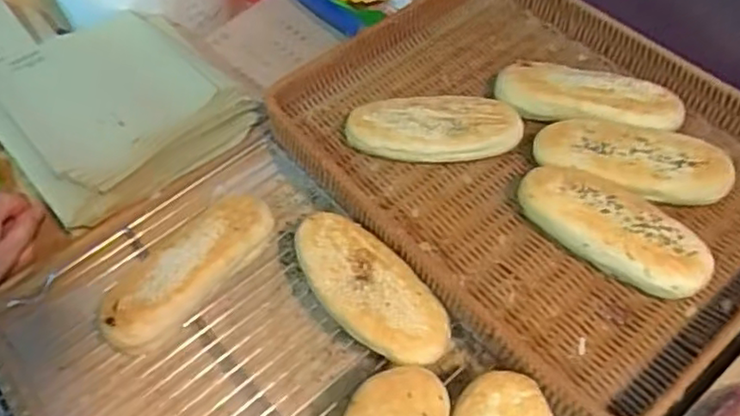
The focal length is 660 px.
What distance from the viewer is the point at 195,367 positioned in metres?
0.521

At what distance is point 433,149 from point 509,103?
85 mm

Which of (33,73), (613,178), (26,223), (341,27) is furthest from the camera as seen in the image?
(341,27)

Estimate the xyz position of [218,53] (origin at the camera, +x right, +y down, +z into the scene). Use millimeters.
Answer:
(-174, -178, 760)

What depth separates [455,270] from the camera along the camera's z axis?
1.676 ft

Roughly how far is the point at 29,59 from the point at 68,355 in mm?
301

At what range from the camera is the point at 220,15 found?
0.758 m

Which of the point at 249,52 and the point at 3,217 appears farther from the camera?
the point at 249,52

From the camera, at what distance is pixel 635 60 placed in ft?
2.007

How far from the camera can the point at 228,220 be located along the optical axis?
1.715 feet

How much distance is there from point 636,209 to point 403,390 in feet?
0.731

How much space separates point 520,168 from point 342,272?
188 millimetres

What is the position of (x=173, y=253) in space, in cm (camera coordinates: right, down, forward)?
(-15.2, 3.5, 50.7)

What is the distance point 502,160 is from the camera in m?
0.571

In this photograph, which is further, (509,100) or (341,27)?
(341,27)

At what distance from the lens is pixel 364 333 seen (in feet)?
1.536

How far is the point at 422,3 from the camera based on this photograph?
63.9 centimetres

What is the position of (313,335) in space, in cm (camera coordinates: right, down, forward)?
(-4.7, 10.7, 55.2)

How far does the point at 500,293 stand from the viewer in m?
0.500

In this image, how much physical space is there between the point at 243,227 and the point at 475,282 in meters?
0.186

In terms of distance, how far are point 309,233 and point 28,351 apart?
0.256 meters

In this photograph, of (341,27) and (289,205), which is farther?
(341,27)

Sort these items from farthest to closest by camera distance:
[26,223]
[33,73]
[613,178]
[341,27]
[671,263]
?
[341,27] → [33,73] → [26,223] → [613,178] → [671,263]
